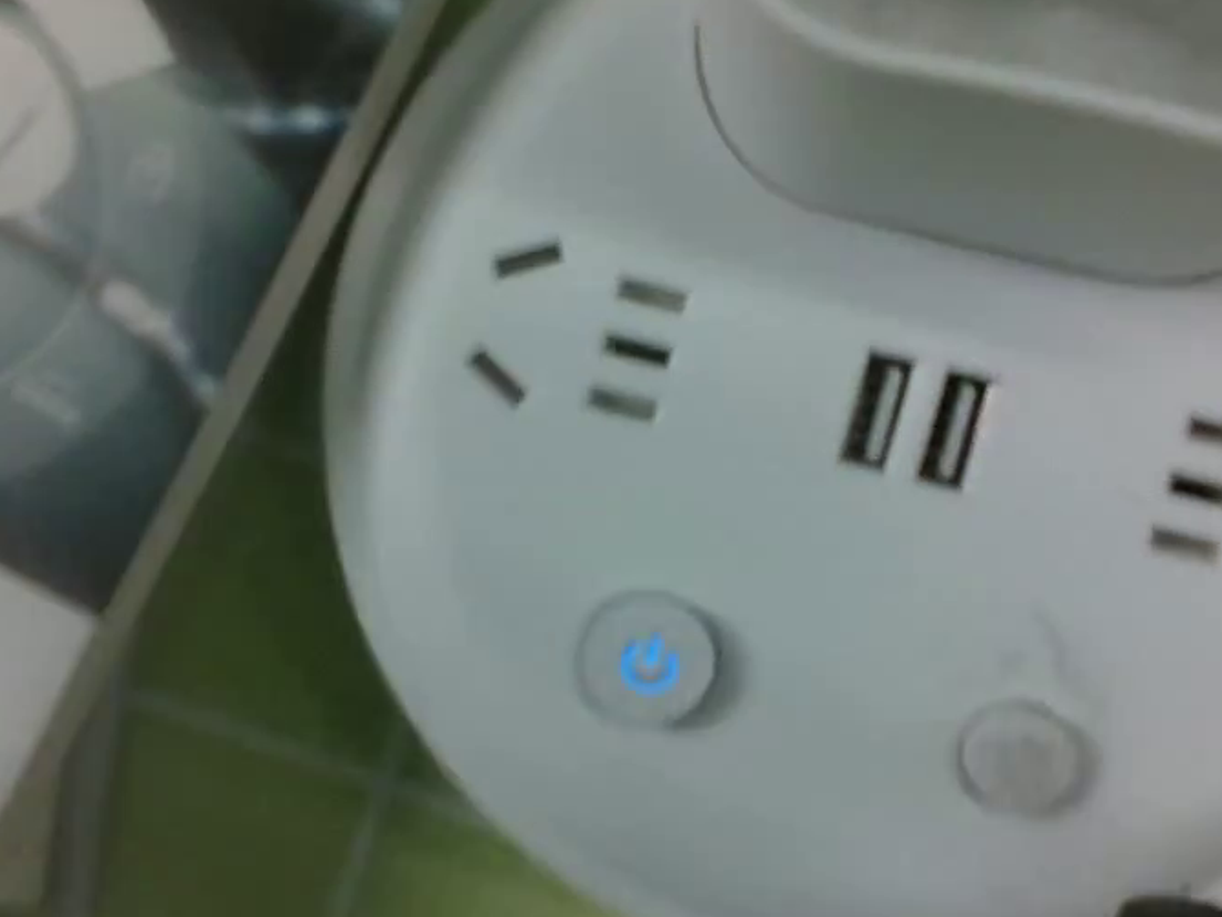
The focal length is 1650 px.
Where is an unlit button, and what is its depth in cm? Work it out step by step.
Location: (1023, 757)
Edges: (963, 729), (1081, 795)
Apparent size = √((1081 − 963)² + (795 − 729)²) = 135 px
Actual size ≈ 1.6 cm
Distance from the camera = focal length × actual size / apparent size = 1650 × 1.6 / 135 = 19.6 cm
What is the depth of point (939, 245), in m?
0.187
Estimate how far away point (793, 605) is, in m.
0.191
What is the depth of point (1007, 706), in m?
0.189
